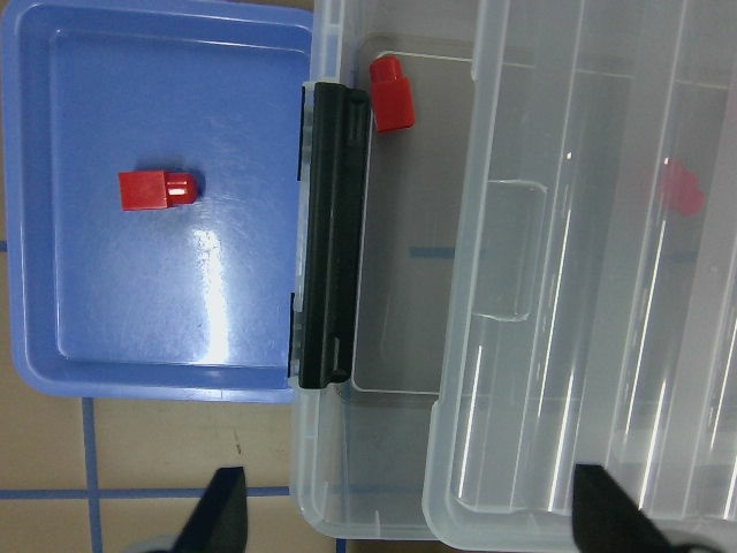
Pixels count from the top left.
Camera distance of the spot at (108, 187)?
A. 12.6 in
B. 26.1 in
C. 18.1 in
C.

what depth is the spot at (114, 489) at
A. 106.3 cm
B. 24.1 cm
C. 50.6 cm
C.

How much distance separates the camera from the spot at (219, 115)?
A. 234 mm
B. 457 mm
B.

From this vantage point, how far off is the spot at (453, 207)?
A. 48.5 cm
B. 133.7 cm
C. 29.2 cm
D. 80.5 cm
A.

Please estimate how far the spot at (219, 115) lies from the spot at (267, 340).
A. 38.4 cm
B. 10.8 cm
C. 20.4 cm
C.

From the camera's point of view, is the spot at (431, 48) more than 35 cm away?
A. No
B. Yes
B.

